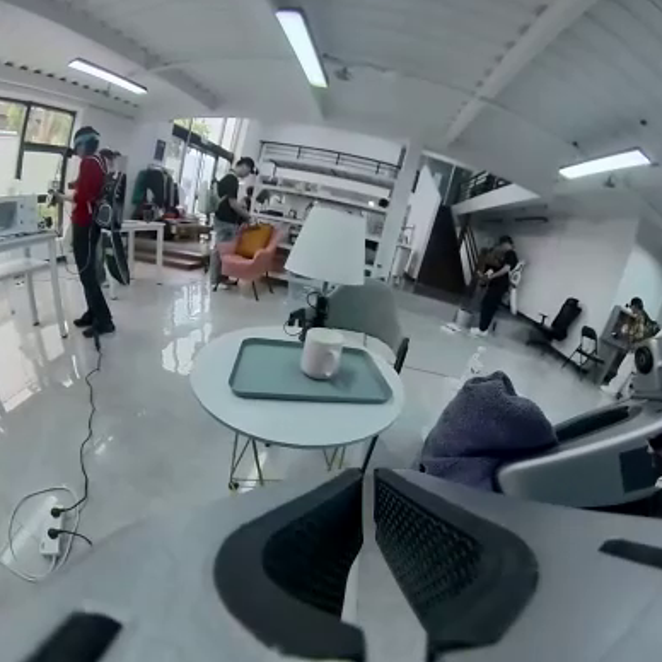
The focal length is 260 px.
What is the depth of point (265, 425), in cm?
39.3
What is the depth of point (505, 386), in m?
0.126
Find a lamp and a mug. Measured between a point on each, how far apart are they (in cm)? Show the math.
Lamp: at (325, 246), depth ≈ 57.2 cm
Mug: at (321, 352), depth ≈ 51.7 cm
Gap across the image ≈ 24.3 cm
Depth gap = 57.2 − 51.7 = 5.5 cm
Total distance = √(gap across the image² + depth gap²) = √(24.3² + 5.5²) = 24.9 cm
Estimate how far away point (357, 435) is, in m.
0.426
